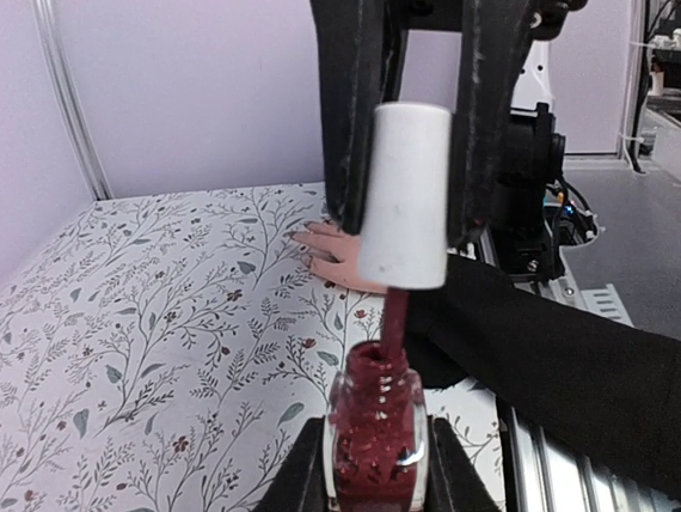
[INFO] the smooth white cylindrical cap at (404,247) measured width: 0.5 in
